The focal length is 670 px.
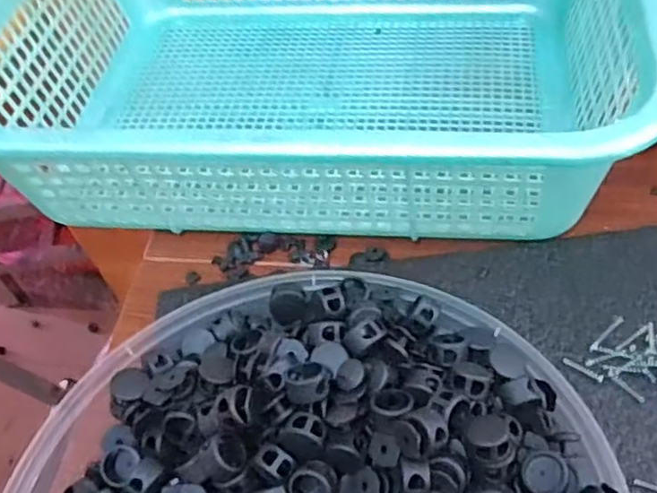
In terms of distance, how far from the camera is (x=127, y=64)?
521mm

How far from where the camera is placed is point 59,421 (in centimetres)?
29.0

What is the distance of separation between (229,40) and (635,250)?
0.345 metres

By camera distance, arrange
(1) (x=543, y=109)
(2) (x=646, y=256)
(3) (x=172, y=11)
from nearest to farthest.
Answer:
(2) (x=646, y=256)
(1) (x=543, y=109)
(3) (x=172, y=11)

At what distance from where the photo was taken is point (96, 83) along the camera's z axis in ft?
1.649

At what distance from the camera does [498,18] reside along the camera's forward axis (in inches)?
20.39

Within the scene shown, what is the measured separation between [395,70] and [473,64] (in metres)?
0.056

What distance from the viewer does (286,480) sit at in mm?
258

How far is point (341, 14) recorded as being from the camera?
1.797 ft

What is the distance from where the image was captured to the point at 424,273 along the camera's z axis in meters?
0.360

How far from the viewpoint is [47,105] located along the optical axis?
45.4cm

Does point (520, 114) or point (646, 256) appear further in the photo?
point (520, 114)

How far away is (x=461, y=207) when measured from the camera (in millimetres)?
346

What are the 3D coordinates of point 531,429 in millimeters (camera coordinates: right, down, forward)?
(80, 72, 259)

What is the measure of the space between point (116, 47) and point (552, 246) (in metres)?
0.360

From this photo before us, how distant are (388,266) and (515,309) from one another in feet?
0.240

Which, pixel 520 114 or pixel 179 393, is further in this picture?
pixel 520 114

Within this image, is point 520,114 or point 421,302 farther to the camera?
point 520,114

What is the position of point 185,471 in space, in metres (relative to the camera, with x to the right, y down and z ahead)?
(-0.056, 0.090, 0.269)

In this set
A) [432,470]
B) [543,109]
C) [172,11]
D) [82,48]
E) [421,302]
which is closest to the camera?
[432,470]

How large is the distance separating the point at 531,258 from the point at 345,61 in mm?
224

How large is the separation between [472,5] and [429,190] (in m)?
0.250

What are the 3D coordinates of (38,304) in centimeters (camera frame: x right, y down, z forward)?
(-46.8, 9.5, 112.6)
